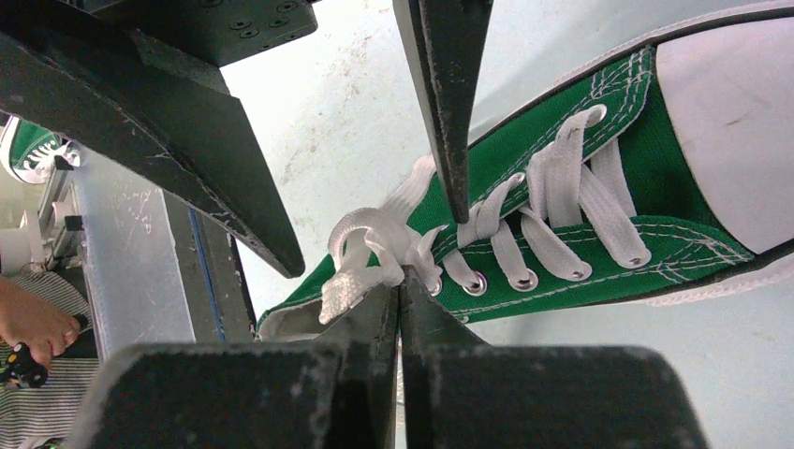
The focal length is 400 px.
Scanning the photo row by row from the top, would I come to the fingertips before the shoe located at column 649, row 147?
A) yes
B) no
B) no
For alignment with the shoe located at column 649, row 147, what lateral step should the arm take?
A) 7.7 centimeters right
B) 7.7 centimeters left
A) 7.7 centimeters right
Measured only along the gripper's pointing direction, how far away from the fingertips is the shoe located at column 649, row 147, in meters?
0.015 meters
